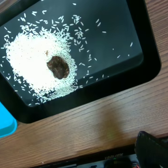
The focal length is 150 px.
Relative to the TCP, is the black tray seen at (134, 42) off to the right? (yes/no)

Yes

how far ahead along the gripper direction is the black tray seen at (134, 42)

Approximately 6.8 inches.

In the gripper's camera frame: up or down to point at the black tray seen at (134, 42)?

Direction: up.

